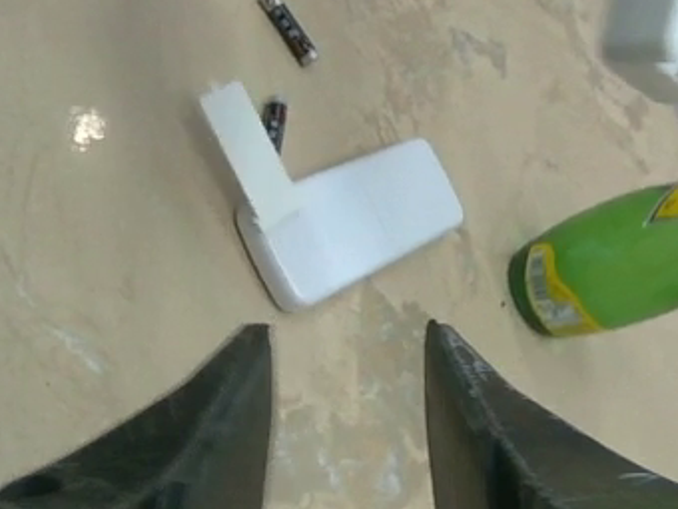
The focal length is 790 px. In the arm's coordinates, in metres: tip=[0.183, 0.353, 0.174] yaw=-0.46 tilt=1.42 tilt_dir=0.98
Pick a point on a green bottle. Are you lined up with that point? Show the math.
Green bottle: pixel (651, 248)
Spot straight below the gripper: (42, 478)
Gap right in the image: about 0.241 m
Gap up in the image: about 0.126 m
Image right, in the arm's axes = (cos(yaw), sin(yaw)) = (cos(-0.46), sin(-0.46)) = (0.896, -0.444)
Image up, in the arm's axes = (-sin(yaw), cos(yaw)) = (0.444, 0.896)
Move = gap right * image right + gap up * image up = 0.241 * (0.896, -0.444) + 0.126 * (0.444, 0.896) = (0.272, 0.006) m
New position = tip + move = (0.183, 0.353) + (0.272, 0.006) = (0.455, 0.359) m
Length of the move = sqrt(0.272^2 + 0.006^2) = 0.272 m
Lined up (within 0.02 m)? 0.272 >= 0.02, so no
